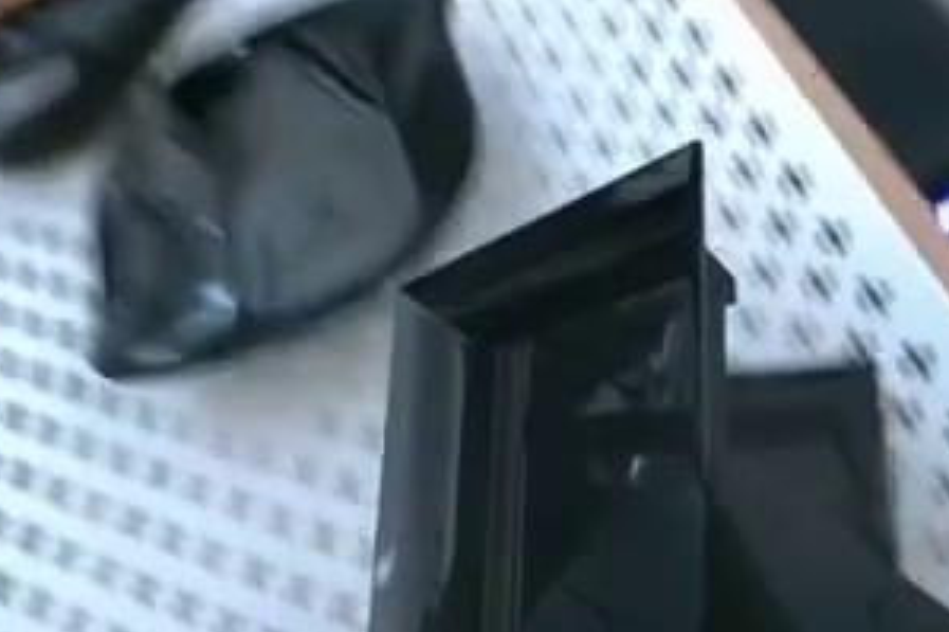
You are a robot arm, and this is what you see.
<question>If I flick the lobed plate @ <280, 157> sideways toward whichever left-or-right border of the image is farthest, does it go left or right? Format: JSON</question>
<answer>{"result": "right"}</answer>
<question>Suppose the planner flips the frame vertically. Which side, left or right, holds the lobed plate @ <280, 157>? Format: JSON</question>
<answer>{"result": "left"}</answer>
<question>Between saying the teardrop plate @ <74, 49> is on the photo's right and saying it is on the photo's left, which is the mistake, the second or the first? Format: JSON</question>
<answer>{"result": "the first"}</answer>
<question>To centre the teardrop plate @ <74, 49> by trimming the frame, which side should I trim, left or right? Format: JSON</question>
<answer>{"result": "right"}</answer>
